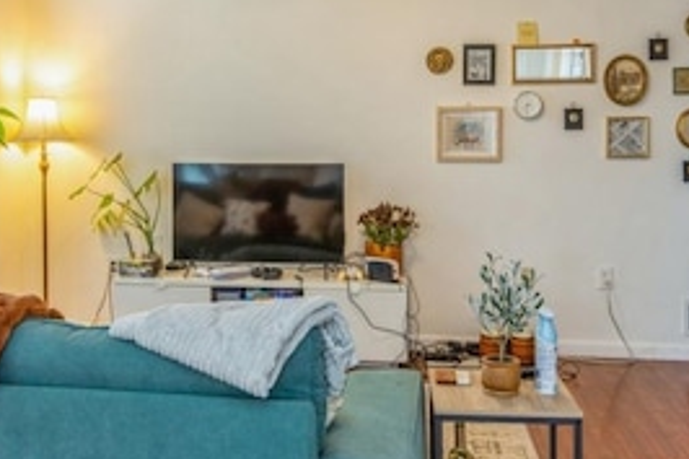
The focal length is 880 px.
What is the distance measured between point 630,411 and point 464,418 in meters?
2.05

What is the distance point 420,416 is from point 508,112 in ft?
9.79

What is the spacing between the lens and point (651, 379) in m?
4.83

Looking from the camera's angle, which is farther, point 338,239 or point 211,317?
point 338,239

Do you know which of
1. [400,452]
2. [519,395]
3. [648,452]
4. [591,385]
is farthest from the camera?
[591,385]

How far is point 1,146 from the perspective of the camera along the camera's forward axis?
4.87m

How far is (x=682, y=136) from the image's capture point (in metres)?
5.04

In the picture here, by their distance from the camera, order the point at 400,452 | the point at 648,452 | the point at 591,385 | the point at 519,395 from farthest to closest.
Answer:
1. the point at 591,385
2. the point at 648,452
3. the point at 519,395
4. the point at 400,452

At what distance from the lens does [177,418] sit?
211 centimetres

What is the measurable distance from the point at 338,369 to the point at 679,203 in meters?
3.47

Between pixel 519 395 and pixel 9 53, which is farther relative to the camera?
pixel 9 53

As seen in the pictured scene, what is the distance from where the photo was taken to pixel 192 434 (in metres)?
2.10

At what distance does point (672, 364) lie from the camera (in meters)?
5.12

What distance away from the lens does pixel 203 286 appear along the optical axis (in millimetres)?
4939

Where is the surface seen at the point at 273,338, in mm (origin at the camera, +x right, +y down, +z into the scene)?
(-166, 243, 2069)

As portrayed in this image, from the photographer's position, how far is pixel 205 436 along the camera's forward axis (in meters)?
2.10

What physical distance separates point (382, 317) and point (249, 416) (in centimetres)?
290

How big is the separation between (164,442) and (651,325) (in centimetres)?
375

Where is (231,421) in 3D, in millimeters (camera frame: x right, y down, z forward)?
(-261, 431, 2084)

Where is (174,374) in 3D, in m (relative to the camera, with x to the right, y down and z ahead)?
(-0.40, 0.34, 2.13)

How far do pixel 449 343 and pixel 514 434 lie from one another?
130 centimetres

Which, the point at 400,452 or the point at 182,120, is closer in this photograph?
the point at 400,452

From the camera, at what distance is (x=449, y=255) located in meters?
5.26
